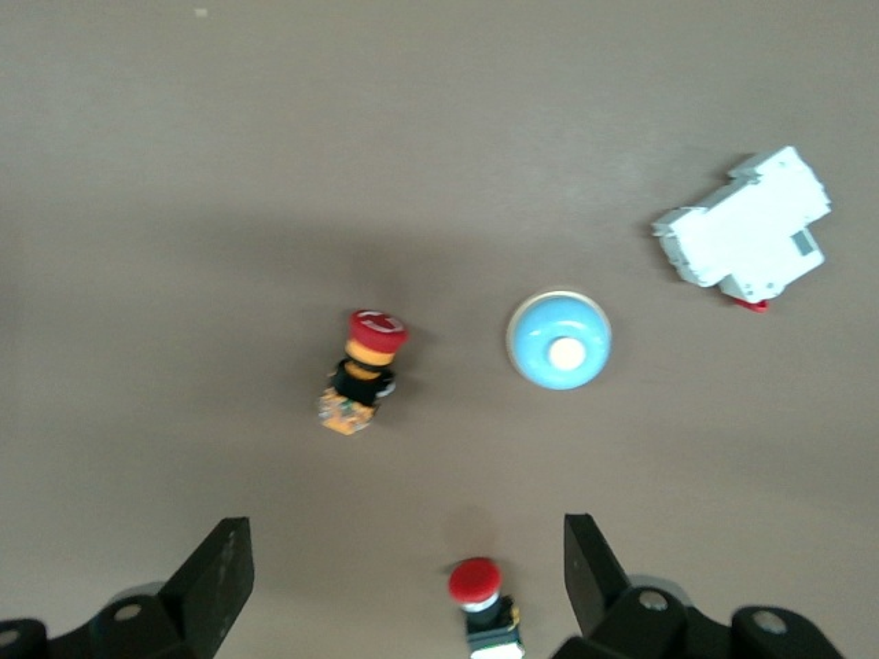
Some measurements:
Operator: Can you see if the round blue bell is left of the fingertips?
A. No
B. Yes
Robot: A.
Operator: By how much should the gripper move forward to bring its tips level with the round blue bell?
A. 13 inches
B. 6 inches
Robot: B.
